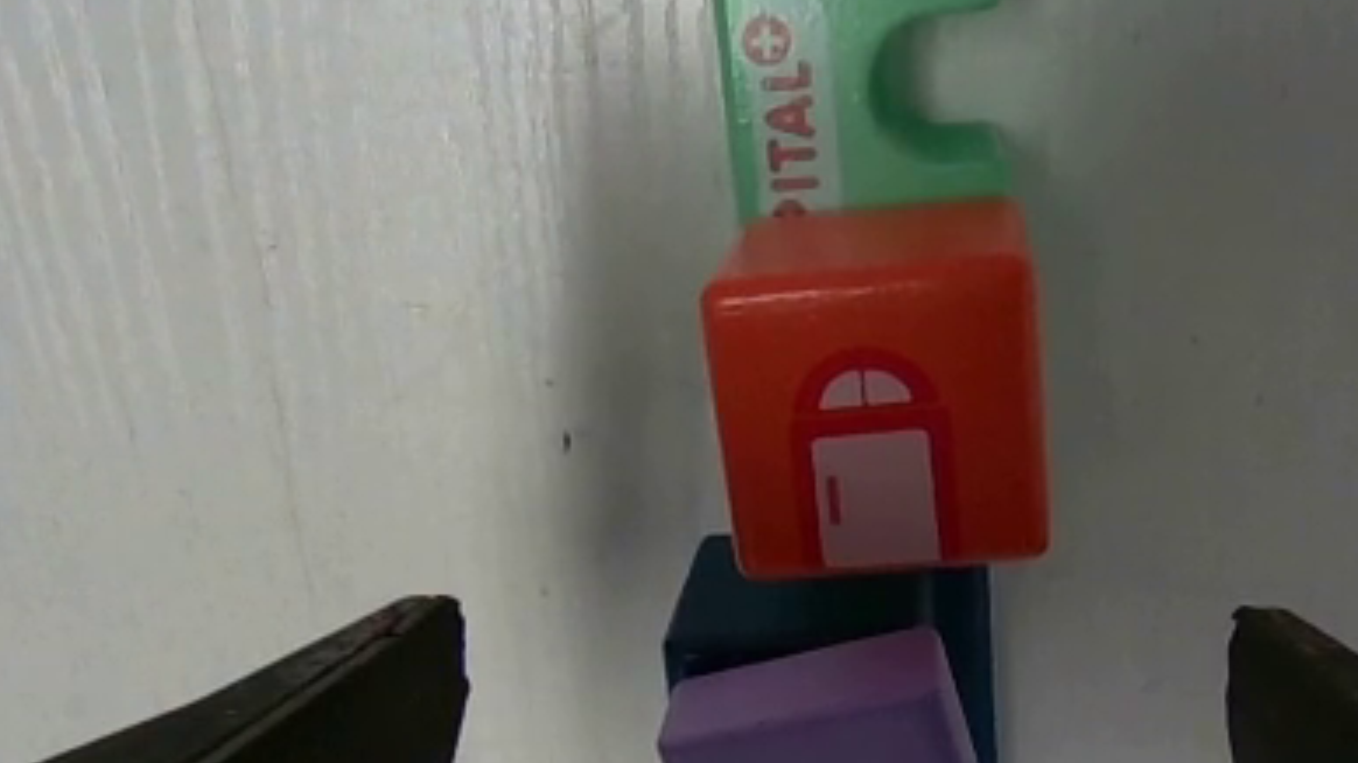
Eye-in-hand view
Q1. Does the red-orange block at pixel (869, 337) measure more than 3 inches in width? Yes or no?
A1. No.

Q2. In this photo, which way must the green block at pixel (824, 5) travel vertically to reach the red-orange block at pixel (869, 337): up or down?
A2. down

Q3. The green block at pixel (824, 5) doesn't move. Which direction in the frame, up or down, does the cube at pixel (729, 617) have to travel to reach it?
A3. up

